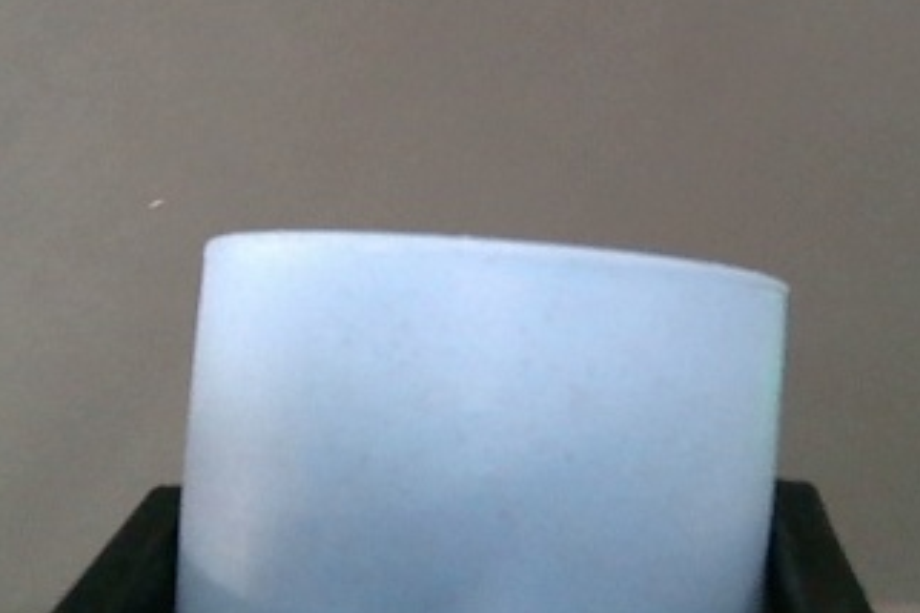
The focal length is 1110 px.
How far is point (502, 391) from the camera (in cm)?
11.0
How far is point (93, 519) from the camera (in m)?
0.598
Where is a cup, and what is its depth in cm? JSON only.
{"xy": [477, 494], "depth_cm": 11.0}
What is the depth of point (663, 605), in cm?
11.6
